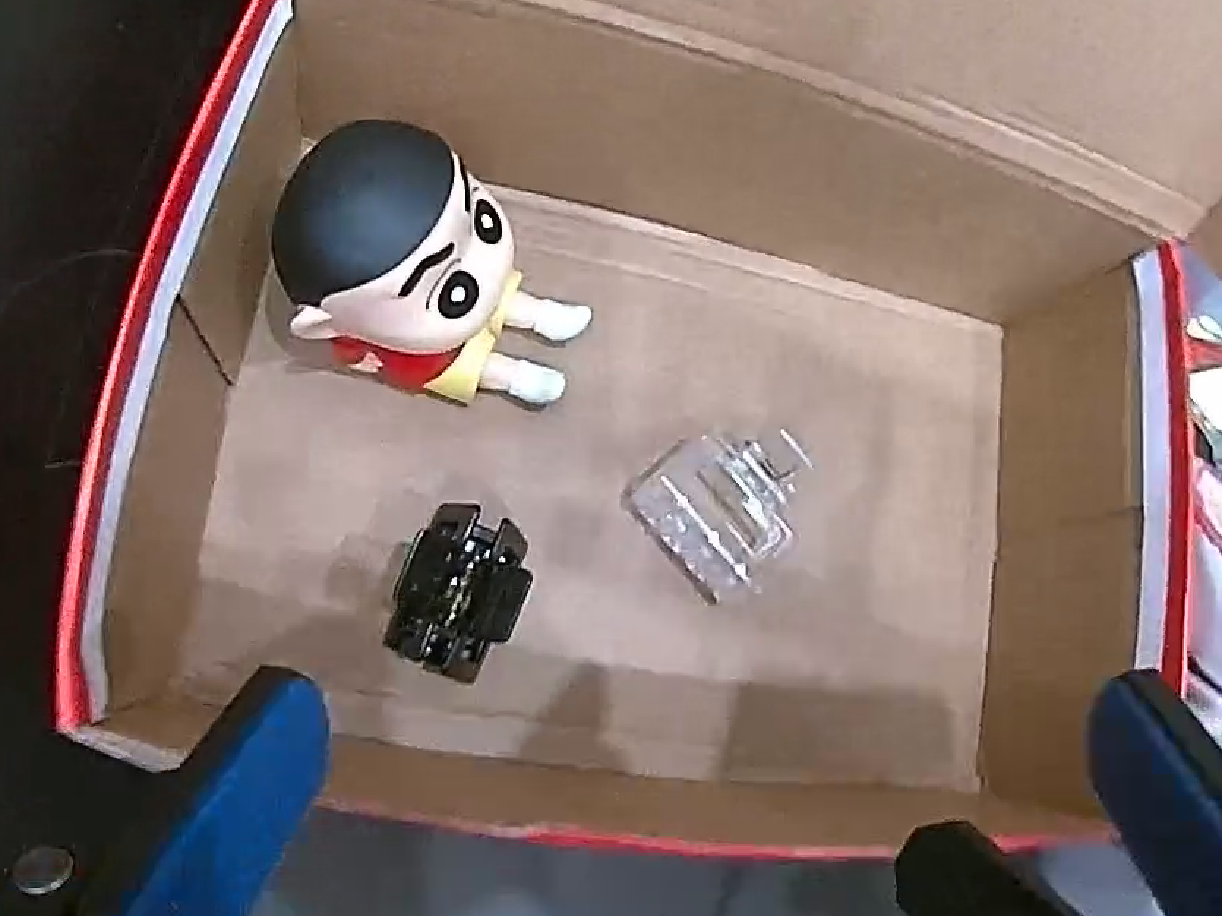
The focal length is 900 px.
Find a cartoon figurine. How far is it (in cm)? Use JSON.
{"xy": [413, 288], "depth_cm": 23.1}
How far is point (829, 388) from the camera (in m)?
0.354
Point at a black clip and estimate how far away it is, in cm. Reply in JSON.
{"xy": [457, 594], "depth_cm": 24.5}
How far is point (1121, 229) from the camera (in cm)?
29.3
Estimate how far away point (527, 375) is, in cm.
29.6
